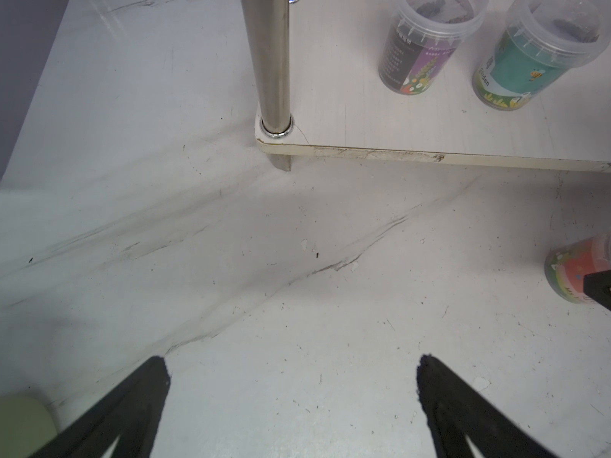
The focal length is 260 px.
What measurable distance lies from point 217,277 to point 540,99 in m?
0.352

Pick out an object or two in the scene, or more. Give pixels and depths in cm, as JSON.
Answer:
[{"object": "teal-labelled cup", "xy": [525, 67], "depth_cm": 20.7}, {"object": "purple-labelled cup", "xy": [420, 52], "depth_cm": 20.6}]

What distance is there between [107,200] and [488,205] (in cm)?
42.0

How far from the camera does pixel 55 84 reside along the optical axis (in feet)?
1.034

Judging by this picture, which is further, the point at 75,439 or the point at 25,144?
the point at 25,144

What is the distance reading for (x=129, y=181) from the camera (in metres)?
0.283

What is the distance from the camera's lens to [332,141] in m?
0.231

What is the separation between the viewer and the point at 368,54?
26.0 centimetres

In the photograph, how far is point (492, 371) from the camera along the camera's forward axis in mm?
245

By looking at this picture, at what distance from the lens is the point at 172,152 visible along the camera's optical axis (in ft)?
0.967

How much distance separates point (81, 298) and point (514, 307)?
42.7 cm

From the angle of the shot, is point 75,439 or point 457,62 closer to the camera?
point 75,439

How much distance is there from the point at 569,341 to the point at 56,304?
0.497 m

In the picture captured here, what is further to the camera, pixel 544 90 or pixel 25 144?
pixel 25 144

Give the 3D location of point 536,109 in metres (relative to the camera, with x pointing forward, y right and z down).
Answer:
(0.250, 0.217, -0.106)

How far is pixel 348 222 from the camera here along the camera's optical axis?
0.916 ft

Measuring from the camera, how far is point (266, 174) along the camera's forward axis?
0.291 metres

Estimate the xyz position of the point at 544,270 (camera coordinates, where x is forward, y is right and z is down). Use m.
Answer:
(0.273, 0.243, 0.039)
